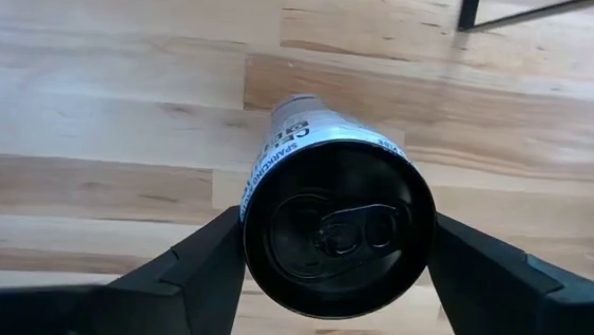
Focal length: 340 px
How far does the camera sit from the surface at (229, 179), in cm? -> 25.2 cm.
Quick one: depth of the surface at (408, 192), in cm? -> 9.4 cm.
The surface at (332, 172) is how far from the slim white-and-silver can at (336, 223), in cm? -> 1.4 cm.
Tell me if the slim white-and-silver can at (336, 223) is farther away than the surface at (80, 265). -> No.
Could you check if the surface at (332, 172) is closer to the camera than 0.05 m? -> No.
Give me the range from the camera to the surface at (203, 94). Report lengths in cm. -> 23.6 cm.
